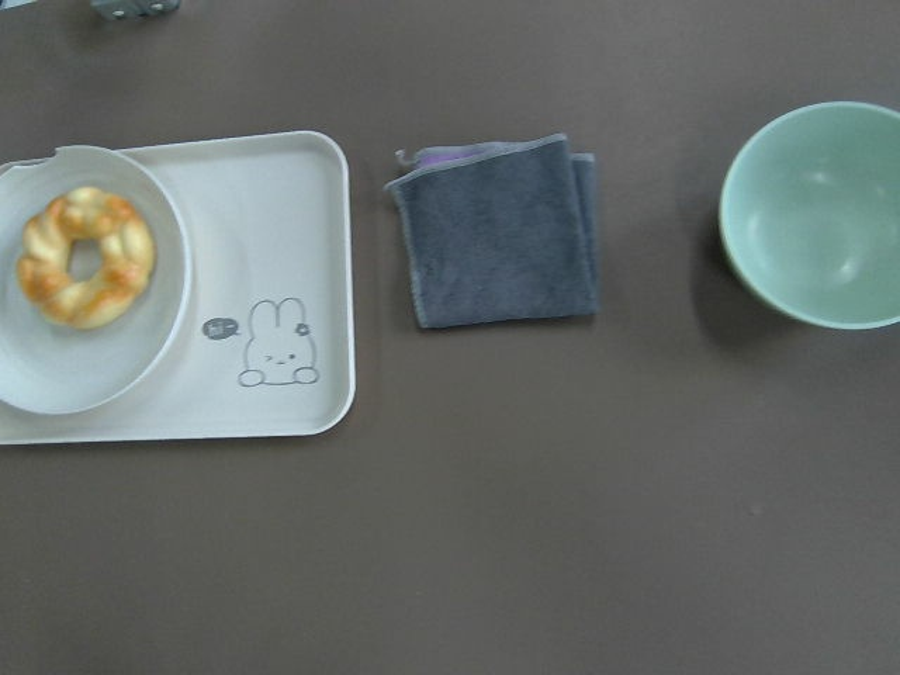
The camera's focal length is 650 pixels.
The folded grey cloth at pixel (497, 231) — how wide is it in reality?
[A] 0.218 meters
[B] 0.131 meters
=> [B]
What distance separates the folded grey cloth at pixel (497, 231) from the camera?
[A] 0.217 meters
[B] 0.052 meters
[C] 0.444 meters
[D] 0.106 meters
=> [C]
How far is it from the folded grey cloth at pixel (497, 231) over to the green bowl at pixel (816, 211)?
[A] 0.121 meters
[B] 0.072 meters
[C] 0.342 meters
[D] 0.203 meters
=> [D]
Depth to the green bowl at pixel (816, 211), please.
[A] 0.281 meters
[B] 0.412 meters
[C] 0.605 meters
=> [B]
